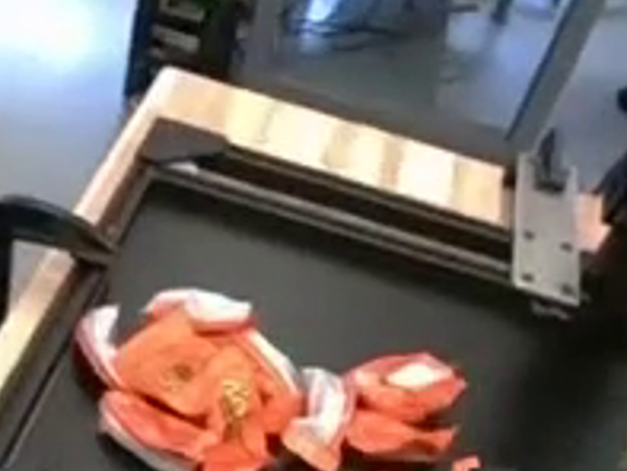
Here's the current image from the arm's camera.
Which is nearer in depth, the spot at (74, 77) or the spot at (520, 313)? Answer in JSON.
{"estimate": "spot at (520, 313)"}

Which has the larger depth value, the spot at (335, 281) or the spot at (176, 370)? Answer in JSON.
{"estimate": "spot at (335, 281)"}

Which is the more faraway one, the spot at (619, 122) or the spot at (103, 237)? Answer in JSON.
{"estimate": "spot at (619, 122)"}

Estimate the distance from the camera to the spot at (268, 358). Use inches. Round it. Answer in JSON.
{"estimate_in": 25}

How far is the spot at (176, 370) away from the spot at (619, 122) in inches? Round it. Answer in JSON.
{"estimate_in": 103}

